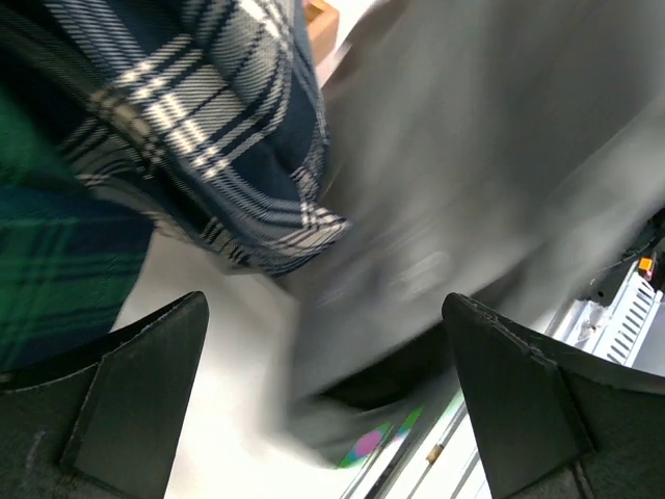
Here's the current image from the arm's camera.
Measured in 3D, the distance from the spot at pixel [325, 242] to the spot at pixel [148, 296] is 23.4 cm.
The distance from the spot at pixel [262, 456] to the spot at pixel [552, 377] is 29.9 cm.
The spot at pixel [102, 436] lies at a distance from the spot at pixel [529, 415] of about 9.2 cm.
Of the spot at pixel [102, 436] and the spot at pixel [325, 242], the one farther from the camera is the spot at pixel [325, 242].
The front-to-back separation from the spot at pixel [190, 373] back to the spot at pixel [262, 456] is 19.2 cm.
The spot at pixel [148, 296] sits 36.2 cm from the camera.
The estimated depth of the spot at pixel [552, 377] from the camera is 8.2 cm.
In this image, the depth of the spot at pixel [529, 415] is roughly 9.1 cm.
